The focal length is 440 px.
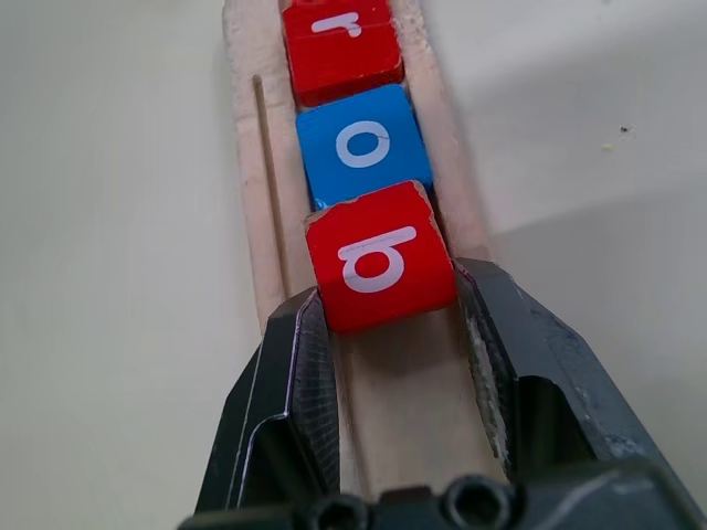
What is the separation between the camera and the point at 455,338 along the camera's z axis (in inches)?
4.22

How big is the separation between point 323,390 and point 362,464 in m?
0.032

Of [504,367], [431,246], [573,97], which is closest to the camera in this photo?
[504,367]

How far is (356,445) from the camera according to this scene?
0.336ft

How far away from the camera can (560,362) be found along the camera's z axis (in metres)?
0.063

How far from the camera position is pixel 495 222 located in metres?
0.115

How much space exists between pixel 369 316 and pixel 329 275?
0.012 metres

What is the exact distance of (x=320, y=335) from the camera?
0.089m

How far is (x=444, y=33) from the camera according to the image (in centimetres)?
12.9

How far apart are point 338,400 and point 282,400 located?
0.044 meters

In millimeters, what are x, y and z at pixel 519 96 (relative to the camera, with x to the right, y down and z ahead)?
(49, -48, 123)

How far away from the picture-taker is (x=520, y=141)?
120 millimetres

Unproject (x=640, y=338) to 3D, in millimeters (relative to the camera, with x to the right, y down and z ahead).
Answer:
(71, 18, 105)

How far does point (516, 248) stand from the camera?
0.371 feet

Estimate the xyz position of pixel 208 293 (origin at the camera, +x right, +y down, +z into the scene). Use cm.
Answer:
(-3.8, 0.8, 11.7)

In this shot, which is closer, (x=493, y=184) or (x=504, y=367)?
(x=504, y=367)

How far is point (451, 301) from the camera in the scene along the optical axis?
9.2 cm

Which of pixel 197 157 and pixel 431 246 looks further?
pixel 197 157

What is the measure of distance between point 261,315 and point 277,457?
0.052 meters

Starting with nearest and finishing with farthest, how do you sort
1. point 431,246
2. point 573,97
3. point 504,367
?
point 504,367
point 431,246
point 573,97

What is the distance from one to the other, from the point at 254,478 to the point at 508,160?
10.1cm
